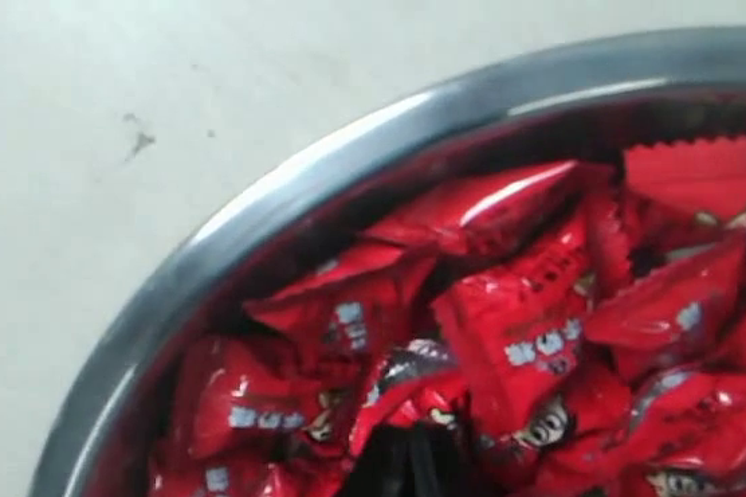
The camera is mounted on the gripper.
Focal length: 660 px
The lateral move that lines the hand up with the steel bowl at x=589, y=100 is 1.0 in right.
